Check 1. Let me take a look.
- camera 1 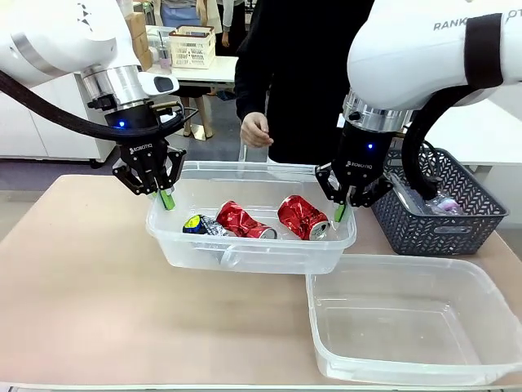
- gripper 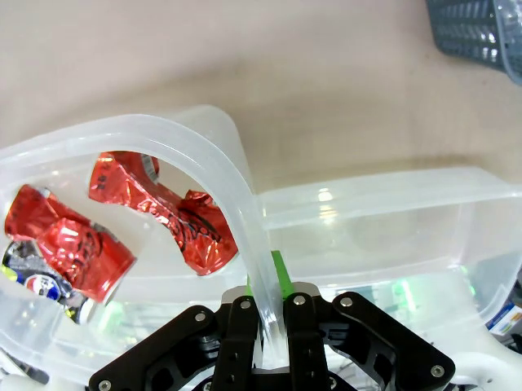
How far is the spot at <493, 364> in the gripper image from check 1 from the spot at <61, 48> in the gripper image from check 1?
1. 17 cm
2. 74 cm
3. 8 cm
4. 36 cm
2

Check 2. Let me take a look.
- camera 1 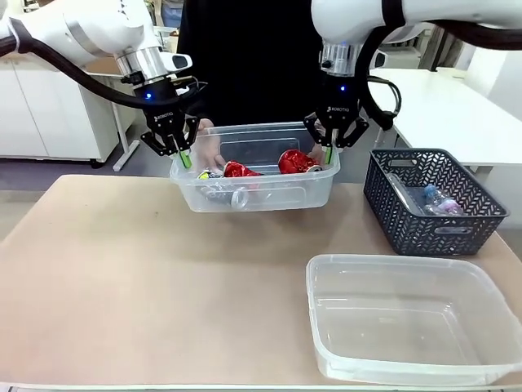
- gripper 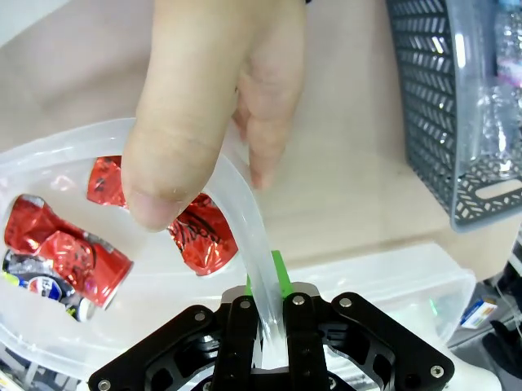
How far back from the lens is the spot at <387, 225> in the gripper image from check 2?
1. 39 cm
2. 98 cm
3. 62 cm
1

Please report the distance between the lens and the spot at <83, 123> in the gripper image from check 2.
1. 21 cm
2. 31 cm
2

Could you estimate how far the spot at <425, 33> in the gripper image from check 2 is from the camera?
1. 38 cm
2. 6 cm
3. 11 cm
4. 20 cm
4

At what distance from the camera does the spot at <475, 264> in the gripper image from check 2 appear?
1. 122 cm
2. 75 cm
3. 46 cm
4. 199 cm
3

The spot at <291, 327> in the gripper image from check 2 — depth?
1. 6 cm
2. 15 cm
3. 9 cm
3

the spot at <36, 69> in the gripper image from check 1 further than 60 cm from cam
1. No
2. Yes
1

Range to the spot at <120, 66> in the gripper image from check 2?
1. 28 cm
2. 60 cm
1

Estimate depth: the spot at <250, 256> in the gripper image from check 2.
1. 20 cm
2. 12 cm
2

